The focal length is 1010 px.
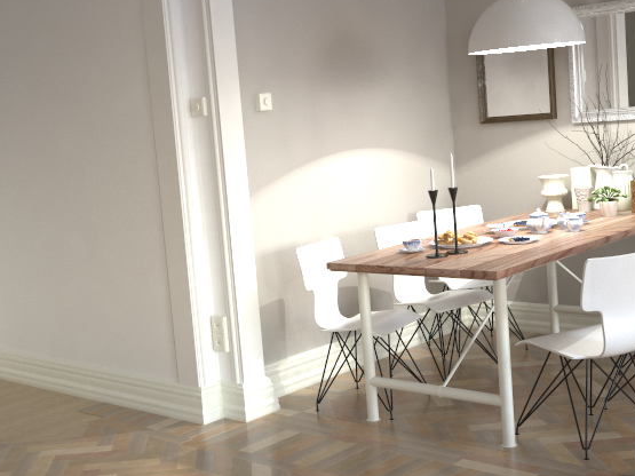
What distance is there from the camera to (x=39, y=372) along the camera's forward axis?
566 cm

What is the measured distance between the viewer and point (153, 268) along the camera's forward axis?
4894 millimetres

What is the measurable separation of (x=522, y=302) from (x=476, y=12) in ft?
5.74

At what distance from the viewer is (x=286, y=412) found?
16.0 feet

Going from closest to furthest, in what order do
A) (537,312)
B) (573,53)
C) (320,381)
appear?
(320,381)
(573,53)
(537,312)

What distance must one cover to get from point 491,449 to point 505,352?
1.31 feet

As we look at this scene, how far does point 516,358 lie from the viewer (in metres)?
5.59

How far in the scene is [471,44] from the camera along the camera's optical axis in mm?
4833

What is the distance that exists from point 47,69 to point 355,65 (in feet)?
5.48

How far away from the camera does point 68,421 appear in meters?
4.96

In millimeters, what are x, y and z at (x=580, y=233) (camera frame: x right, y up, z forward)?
(1203, 18, 4809)

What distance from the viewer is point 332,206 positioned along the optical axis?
5497mm

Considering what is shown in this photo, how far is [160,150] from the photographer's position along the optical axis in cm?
472

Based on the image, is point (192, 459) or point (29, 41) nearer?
point (192, 459)

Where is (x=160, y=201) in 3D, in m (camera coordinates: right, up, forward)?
(-0.75, 0.17, 4.79)

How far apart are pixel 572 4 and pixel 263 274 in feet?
7.57

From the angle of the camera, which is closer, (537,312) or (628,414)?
(628,414)

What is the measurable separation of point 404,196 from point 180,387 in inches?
74.2

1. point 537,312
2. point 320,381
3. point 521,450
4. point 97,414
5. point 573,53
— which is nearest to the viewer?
point 521,450

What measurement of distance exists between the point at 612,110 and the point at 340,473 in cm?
274

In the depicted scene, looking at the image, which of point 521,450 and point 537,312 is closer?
point 521,450

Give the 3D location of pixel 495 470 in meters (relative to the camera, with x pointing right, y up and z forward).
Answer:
(0.68, -0.89, 3.95)

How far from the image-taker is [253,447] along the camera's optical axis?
14.4ft
